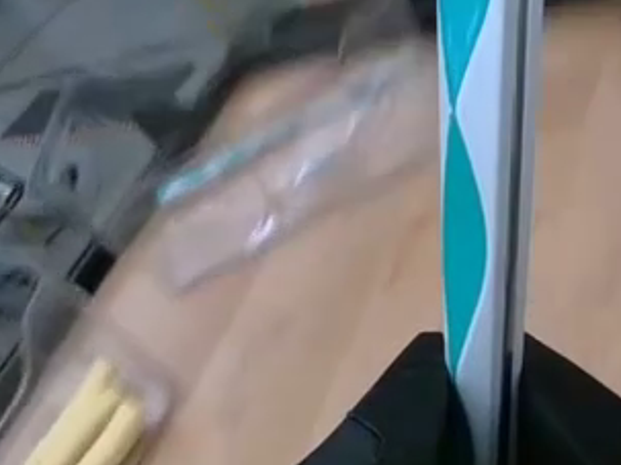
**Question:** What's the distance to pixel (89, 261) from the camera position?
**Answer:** about 52.5 centimeters

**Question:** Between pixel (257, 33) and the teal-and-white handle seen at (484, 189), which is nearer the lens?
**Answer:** the teal-and-white handle seen at (484, 189)

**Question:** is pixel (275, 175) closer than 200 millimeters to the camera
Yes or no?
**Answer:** no

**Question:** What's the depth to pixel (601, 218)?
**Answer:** about 29.6 centimeters

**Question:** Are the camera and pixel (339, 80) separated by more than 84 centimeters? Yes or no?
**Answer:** no

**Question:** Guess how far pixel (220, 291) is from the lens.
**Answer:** about 43.3 centimeters

